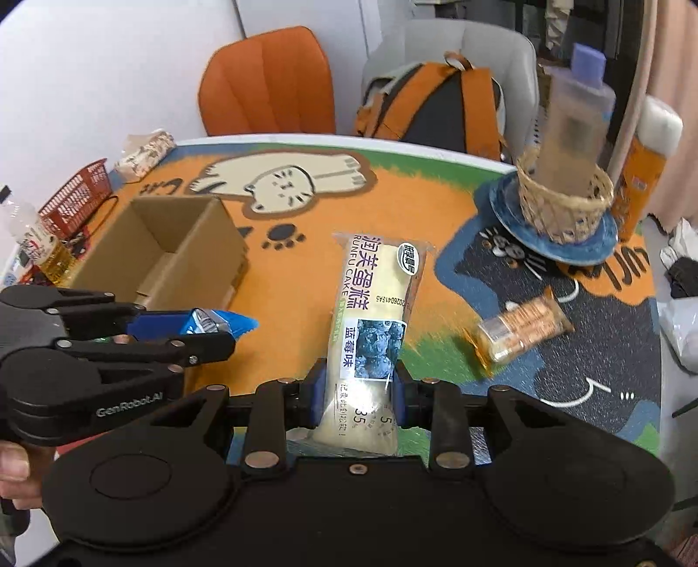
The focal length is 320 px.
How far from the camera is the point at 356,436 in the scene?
11.9cm

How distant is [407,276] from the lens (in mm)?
151

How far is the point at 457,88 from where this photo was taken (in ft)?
1.96

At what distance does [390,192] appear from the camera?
410 mm

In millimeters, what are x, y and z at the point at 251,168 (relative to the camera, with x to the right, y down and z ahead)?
(-179, -200, 502)

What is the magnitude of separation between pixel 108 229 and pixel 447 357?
15.42 inches

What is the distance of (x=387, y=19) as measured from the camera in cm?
81.9

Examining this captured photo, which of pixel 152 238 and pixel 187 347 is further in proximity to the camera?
pixel 152 238

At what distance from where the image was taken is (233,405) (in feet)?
0.28

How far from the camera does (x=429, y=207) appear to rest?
383 mm

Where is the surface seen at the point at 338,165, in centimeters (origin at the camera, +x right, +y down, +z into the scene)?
(-2.9, -18.4, 46.6)

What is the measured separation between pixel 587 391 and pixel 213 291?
0.36m

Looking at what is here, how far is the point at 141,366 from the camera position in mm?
113

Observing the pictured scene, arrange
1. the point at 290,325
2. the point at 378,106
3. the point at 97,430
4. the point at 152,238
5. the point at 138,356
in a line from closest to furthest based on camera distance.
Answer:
the point at 97,430 < the point at 138,356 < the point at 290,325 < the point at 152,238 < the point at 378,106

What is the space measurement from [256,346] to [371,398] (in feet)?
0.67

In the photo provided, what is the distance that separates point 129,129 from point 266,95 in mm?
491

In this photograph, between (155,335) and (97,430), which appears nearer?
(97,430)

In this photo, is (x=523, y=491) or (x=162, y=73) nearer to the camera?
(x=523, y=491)

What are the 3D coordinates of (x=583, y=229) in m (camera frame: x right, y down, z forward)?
(0.232, -0.060, 0.274)

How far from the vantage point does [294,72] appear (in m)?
0.90

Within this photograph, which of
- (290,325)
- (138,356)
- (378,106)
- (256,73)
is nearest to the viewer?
(138,356)

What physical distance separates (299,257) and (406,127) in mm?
450

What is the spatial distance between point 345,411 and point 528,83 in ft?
2.40
